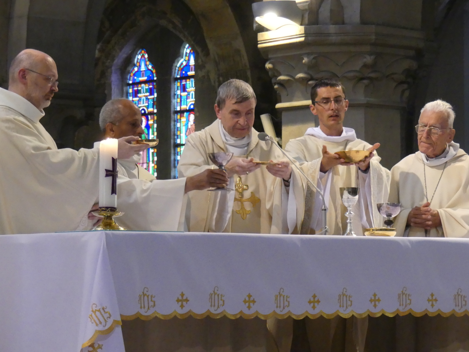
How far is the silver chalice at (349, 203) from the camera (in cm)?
743.5
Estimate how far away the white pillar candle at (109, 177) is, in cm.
615.8
